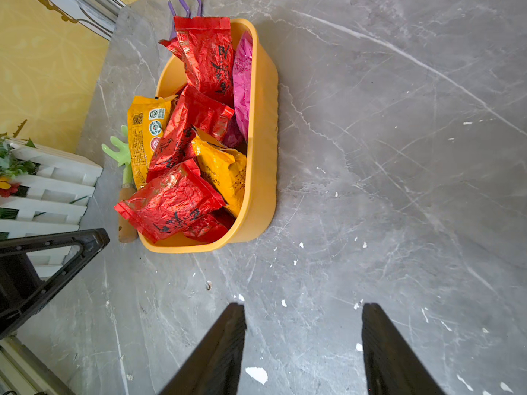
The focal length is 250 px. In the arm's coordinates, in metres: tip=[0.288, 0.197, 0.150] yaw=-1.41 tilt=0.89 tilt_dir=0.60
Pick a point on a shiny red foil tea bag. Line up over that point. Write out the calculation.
Shiny red foil tea bag: at (200, 112)
Spot straight below the gripper: (375, 286)
Gap right in the image ≈ -0.142 m
Gap up in the image ≈ 0.152 m
Image right, in the arm's axes = (cos(yaw), sin(yaw)) = (cos(-1.41), sin(-1.41)) = (0.160, -0.987)
Image up, in the arm's axes = (-sin(yaw), cos(yaw)) = (0.987, 0.160)
Move = gap right × image right + gap up × image up = -0.142 × (0.160, -0.987) + 0.152 × (0.987, 0.160) = (0.127, 0.164) m
New position = tip + move = (0.288, 0.197) + (0.127, 0.164) = (0.415, 0.361) m
Distance to move = √(0.127² + 0.164²) = 0.207 m
Lined up already (within 0.02 m)? 0.207 ≥ 0.02, so no
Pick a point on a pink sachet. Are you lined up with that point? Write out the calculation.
Pink sachet: at (242, 59)
Spot straight below the gripper: (375, 286)
Gap right in the image ≈ -0.117 m
Gap up in the image ≈ 0.224 m
Image right, in the arm's axes = (cos(yaw), sin(yaw)) = (cos(-1.41), sin(-1.41)) = (0.160, -0.987)
Image up, in the arm's axes = (-sin(yaw), cos(yaw)) = (0.987, 0.160)
Move = gap right × image right + gap up × image up = -0.117 × (0.160, -0.987) + 0.224 × (0.987, 0.160) = (0.202, 0.151) m
New position = tip + move = (0.288, 0.197) + (0.202, 0.151) = (0.490, 0.348) m
Distance to move = √(0.202² + 0.151²) = 0.252 m
Lined up (within 0.02 m)? 0.252 ≥ 0.02, so no
